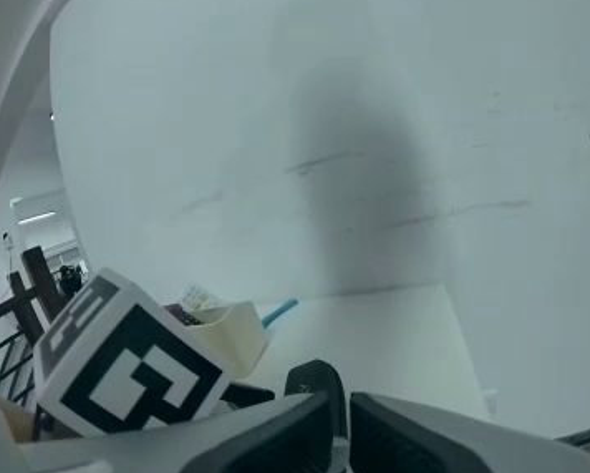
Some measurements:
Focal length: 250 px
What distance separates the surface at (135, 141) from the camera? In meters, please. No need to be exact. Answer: It's 0.64 meters away.
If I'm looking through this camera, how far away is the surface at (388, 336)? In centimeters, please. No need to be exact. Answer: Close to 34 centimeters.
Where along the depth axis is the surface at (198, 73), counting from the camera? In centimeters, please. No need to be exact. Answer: Estimated at 53 centimeters.
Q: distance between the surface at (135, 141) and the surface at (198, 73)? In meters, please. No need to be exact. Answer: Roughly 0.26 meters.
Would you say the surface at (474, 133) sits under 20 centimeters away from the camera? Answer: No.
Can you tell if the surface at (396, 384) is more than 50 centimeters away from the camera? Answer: No.
